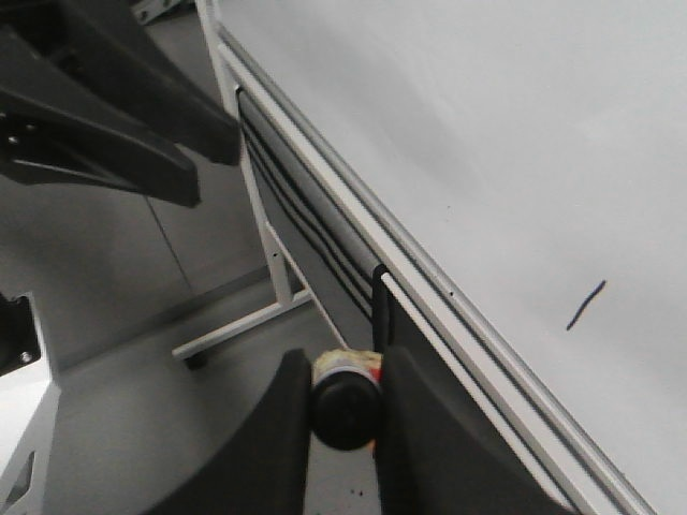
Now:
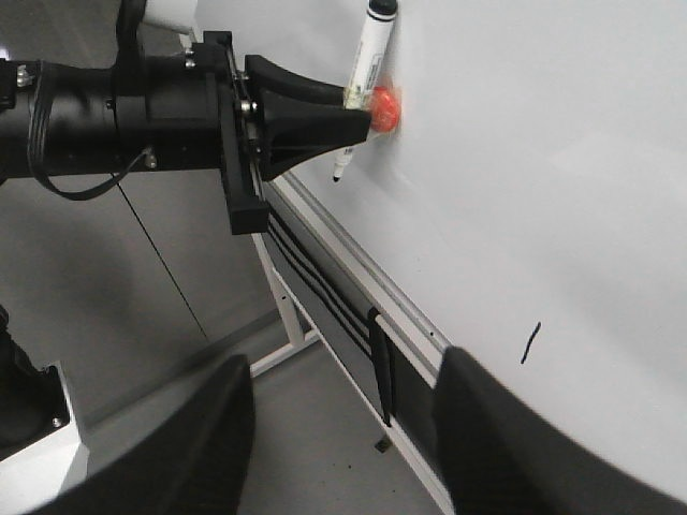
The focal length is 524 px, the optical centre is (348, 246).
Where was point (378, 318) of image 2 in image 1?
[385, 276]
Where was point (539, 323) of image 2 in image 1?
[603, 281]
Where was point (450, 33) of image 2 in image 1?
out of view
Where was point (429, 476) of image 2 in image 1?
hidden
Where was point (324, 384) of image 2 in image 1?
[310, 346]
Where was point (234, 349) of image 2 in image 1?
[220, 302]
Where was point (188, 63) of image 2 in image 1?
moved
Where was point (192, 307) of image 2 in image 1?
[179, 256]
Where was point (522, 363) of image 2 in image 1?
[568, 329]
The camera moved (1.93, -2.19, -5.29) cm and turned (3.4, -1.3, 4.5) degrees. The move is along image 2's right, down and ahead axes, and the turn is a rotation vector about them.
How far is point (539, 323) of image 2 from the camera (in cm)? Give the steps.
Same point in image 1: (603, 281)
Lens distortion: small
With the camera's turn undone = (603, 281) rotated by (-3.4, 1.3, -4.5) degrees = (622, 292)
Disparity in x = 622 − 539 = 83 px
Pixels from centre = 622 − 348 = 274 px
Depth = (focal length × move right − pixels from centre × move ahead) / disparity = (524 × 1.93 − 274 × (-5.29)) / 83 = (1011.32 − (-1449.46)) / 83 = 2460.78 / 83 = 29.6 cm
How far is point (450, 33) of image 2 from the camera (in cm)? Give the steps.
Same point in image 1: out of view, so can't triangulate
Estimated depth ≈ 25.9 cm
